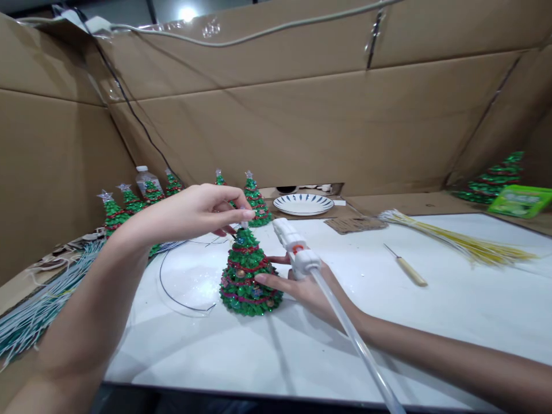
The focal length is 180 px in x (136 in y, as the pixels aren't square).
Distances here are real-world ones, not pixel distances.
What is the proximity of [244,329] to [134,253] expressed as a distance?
0.711 feet

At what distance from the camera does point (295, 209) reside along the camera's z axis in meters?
0.600

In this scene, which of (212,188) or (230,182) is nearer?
(212,188)

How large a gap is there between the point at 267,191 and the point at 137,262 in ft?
2.187

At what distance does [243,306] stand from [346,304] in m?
0.134

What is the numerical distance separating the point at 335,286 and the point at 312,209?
0.390m

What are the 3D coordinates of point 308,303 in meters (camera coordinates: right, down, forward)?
(0.034, 0.144, 0.211)

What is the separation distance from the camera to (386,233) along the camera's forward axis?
0.472 metres

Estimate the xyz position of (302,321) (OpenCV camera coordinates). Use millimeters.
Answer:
(35, 206, 253)

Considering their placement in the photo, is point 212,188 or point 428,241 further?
point 428,241

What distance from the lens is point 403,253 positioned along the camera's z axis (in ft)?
1.321

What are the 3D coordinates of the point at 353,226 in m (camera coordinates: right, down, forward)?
(0.185, 0.064, 0.498)

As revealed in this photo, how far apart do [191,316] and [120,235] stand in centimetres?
22.7

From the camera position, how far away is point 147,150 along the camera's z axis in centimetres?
54.2

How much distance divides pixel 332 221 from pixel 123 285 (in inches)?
19.09

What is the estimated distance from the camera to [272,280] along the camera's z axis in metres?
0.223

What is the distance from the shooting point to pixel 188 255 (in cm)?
37.6

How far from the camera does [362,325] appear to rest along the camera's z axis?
0.652 feet

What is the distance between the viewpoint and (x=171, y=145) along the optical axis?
555 millimetres

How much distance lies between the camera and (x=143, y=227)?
119 mm

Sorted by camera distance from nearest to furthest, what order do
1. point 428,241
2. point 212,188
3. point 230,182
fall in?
point 212,188 < point 428,241 < point 230,182

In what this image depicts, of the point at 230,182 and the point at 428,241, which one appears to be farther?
the point at 230,182

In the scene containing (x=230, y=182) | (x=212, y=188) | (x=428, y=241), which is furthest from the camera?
(x=230, y=182)
